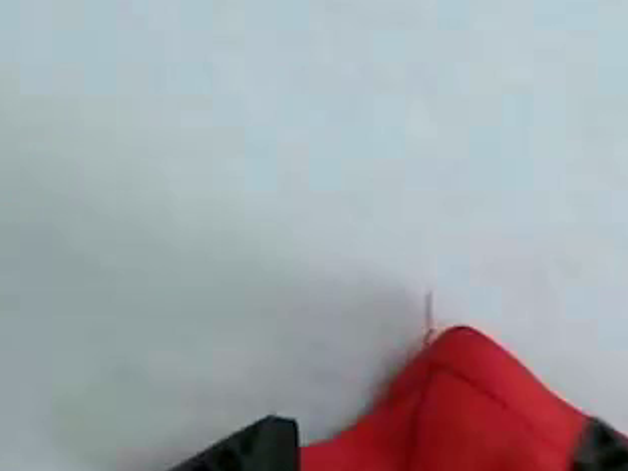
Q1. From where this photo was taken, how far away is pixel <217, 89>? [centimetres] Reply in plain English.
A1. Looking through the camera, pixel <217, 89> is about 16.4 cm away.

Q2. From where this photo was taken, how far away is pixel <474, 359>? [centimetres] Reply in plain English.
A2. Looking through the camera, pixel <474, 359> is about 16.5 cm away.

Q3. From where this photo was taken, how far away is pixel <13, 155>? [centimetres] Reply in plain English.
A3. Looking through the camera, pixel <13, 155> is about 16.7 cm away.

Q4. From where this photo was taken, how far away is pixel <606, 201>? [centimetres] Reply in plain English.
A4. Looking through the camera, pixel <606, 201> is about 16.4 cm away.

